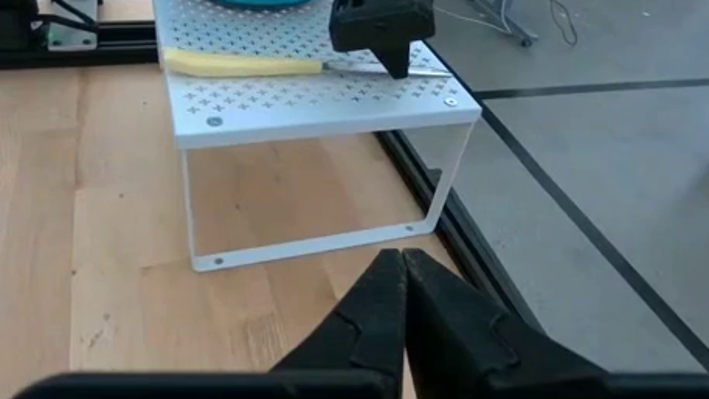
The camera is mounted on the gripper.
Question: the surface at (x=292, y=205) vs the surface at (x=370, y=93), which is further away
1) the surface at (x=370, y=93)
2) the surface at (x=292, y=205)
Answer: 2)

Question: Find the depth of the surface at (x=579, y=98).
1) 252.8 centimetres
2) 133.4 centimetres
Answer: 1)

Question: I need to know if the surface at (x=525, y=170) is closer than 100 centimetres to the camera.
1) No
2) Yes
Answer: 1)

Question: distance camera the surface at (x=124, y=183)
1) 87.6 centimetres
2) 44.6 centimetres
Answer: 2)

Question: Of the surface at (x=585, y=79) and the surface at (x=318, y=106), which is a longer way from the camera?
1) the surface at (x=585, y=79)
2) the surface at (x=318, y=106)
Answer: 1)

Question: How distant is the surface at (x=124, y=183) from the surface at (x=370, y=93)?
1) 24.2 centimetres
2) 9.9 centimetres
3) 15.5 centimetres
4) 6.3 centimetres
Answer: 1)

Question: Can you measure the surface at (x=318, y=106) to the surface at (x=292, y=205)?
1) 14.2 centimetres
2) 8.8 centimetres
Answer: 1)

